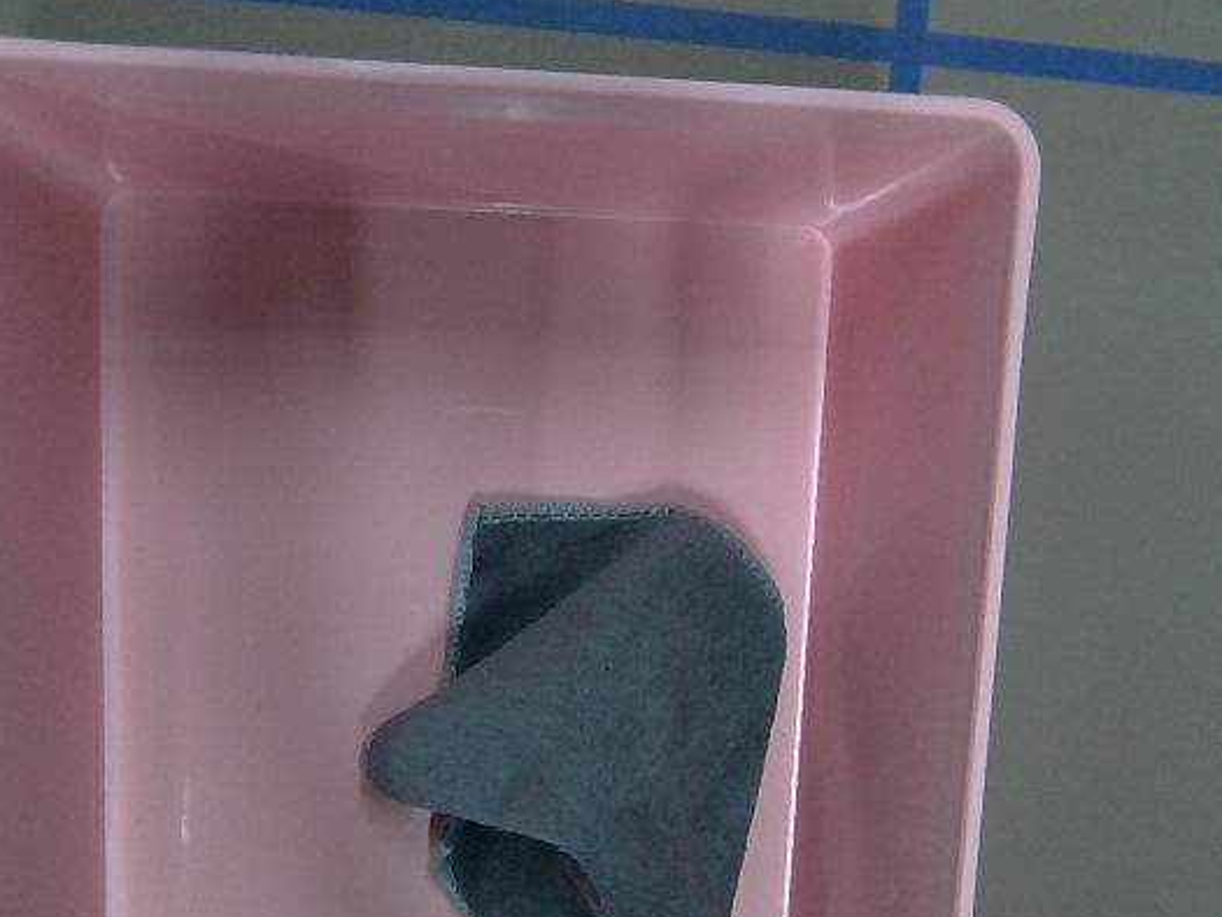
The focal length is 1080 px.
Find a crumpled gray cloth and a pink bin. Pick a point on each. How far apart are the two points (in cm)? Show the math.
Crumpled gray cloth: at (613, 776), depth ≈ 29.7 cm
Pink bin: at (915, 566), depth ≈ 28.8 cm
Gap across the image ≈ 9.9 cm
Depth gap = 29.7 − 28.8 = 0.9 cm
Total distance = √(gap across the image² + depth gap²) = √(9.9² + 0.9²) = 9.9 cm
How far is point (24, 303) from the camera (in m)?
0.276
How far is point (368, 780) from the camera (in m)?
0.328
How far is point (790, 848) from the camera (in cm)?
36.4
